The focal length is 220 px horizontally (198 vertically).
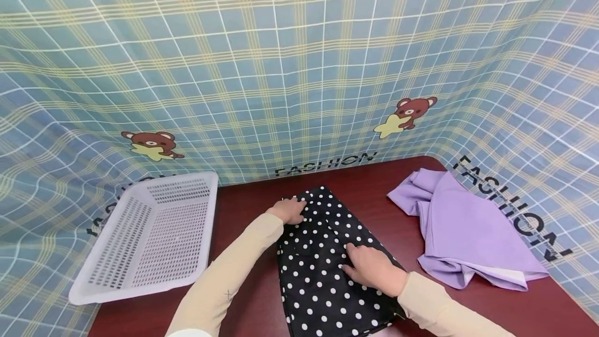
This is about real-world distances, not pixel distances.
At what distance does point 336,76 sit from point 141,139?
1.488ft

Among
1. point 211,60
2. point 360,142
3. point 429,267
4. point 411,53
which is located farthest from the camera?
point 360,142

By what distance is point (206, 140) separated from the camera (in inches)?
20.60

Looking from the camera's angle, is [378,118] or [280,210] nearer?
[280,210]

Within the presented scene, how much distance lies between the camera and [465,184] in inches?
27.53

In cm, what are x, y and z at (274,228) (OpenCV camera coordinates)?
(-4.7, 13.1, 43.1)

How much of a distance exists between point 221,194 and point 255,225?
368 millimetres

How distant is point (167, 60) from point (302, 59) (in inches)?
8.82

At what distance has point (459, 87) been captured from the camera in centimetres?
52.3

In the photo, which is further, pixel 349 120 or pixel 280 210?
pixel 349 120

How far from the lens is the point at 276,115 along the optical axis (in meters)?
0.479

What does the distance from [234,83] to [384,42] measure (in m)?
0.278

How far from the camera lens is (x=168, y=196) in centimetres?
68.0

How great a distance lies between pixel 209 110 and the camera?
44.6 cm

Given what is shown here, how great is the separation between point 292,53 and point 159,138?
0.361 meters

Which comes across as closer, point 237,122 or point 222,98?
point 222,98

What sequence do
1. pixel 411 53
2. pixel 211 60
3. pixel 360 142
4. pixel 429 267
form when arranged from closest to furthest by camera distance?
1. pixel 211 60
2. pixel 411 53
3. pixel 429 267
4. pixel 360 142

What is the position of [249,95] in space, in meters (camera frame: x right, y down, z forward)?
(-0.096, -0.159, 0.430)

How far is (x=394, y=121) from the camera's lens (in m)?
0.579

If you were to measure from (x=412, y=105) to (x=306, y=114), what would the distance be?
27.4 centimetres

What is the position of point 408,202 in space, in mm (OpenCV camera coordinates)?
(313, 108, 623)

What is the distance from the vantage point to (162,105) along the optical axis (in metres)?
0.421

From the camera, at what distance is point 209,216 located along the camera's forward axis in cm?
53.9
